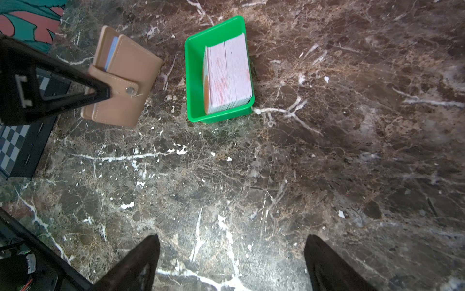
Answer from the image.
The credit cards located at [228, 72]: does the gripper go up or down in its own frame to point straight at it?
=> Up
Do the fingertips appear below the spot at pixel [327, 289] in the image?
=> Nope
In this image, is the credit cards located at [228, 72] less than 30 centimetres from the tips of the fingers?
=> Yep
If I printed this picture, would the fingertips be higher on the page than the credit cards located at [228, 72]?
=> Nope
